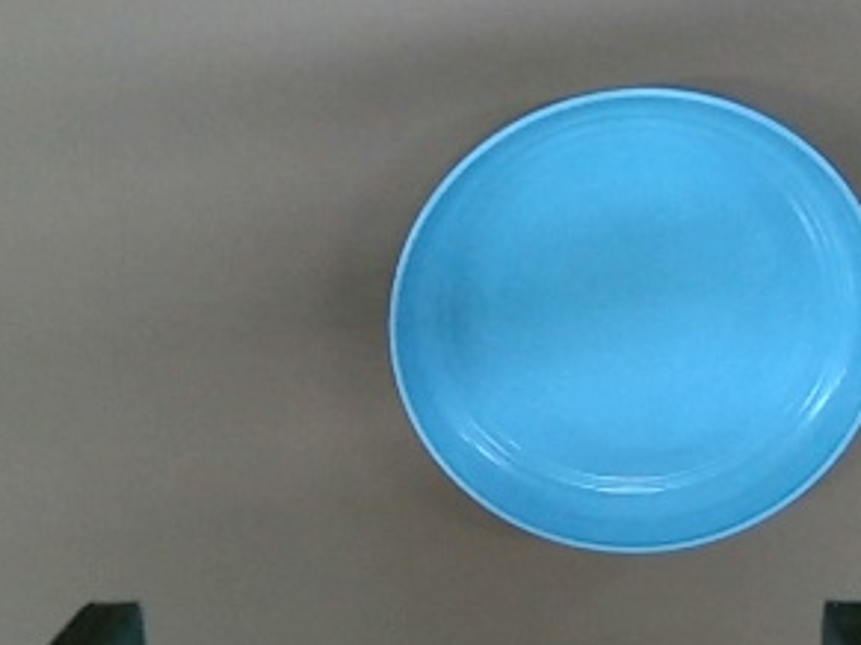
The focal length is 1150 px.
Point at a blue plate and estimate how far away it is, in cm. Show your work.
Position in the image: (646, 300)
Endpoints: (640, 90), (640, 551)
Size in the image = 551 - 90 = 461 px
True size ≈ 19.3 cm
Depth = focal length × true size / size in the image = 1150 × 19.3 / 461 = 48.1 cm
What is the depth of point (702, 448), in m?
0.486
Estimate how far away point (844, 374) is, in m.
0.469
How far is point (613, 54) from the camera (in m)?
0.449
